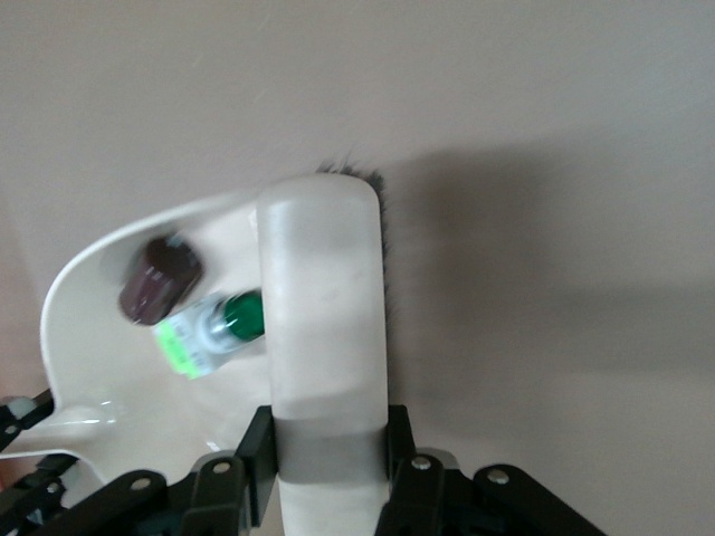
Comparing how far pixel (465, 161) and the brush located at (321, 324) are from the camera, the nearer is the brush located at (321, 324).
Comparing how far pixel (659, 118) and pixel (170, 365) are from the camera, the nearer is pixel (659, 118).
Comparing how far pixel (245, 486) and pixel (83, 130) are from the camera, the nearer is pixel (245, 486).
